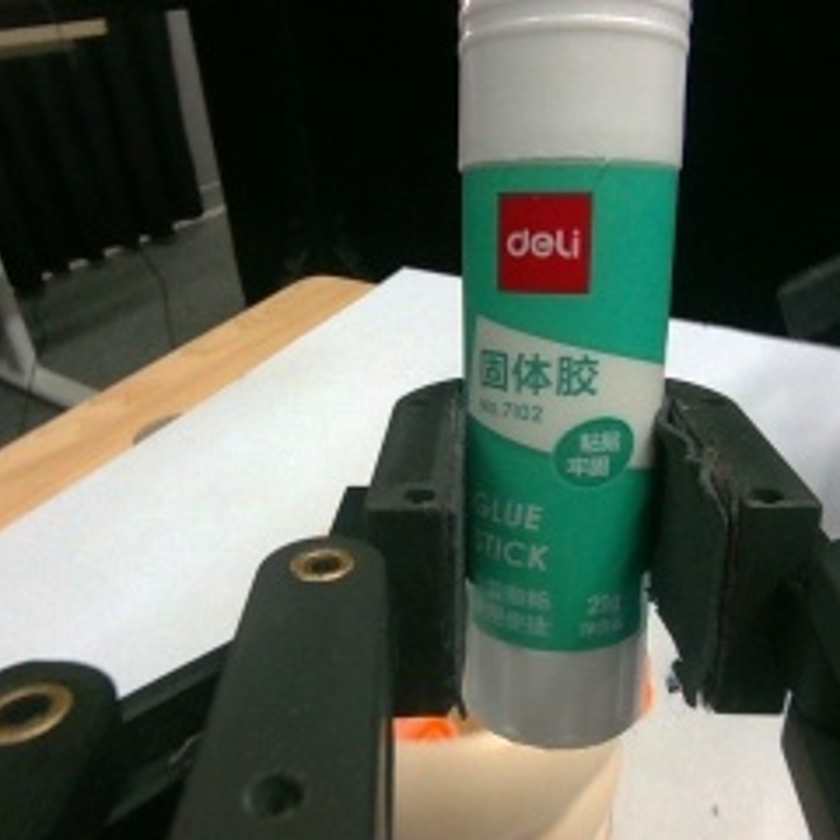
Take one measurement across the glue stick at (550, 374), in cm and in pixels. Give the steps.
Actual size ≈ 2.3 cm
Opposite edges: (467, 374), (663, 374)
Apparent size = 663 − 467 = 196 px
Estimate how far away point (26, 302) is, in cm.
209.9
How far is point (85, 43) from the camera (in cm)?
209.9
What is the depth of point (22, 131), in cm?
201.2
